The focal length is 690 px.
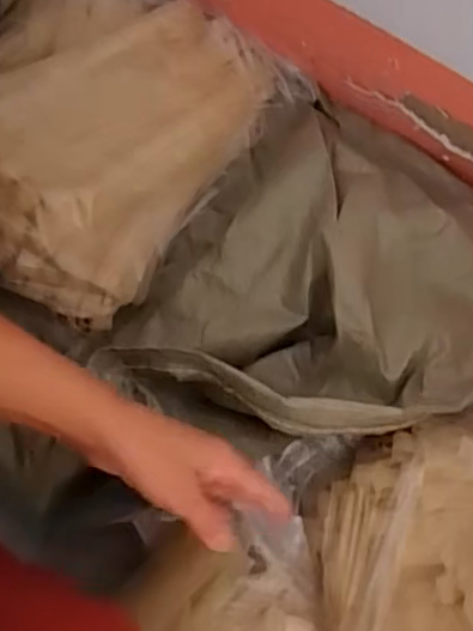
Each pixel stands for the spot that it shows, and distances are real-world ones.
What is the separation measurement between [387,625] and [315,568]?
10.1 centimetres

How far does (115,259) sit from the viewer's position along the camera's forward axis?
0.664 m

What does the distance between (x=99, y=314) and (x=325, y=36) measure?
1.161 feet

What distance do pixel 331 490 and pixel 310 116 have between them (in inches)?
14.74

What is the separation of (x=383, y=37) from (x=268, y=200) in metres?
0.189

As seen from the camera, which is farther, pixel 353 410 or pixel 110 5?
pixel 110 5

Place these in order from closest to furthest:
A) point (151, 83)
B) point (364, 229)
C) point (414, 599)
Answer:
1. point (414, 599)
2. point (364, 229)
3. point (151, 83)

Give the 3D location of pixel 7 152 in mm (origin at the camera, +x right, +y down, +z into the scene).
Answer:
(-216, -156, 650)

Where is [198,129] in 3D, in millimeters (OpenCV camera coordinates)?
(-40, -194, 699)

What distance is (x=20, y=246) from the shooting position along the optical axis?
65.1 centimetres

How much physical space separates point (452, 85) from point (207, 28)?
0.906 ft

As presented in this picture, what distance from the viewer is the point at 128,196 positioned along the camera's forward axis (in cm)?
66.9

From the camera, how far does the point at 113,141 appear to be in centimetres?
66.5

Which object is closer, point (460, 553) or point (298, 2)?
point (460, 553)

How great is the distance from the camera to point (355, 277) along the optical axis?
618 millimetres

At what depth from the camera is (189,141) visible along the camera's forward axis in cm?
69.5

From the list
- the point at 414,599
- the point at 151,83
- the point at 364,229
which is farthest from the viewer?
the point at 151,83

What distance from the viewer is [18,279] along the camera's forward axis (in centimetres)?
65.6

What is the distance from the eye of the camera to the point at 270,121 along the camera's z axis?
2.352 ft

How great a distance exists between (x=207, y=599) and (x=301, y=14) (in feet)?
1.730

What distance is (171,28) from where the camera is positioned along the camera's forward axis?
2.331 ft

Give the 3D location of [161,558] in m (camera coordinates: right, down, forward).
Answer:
(-0.062, 0.202, 0.623)

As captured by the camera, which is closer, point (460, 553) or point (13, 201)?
point (460, 553)
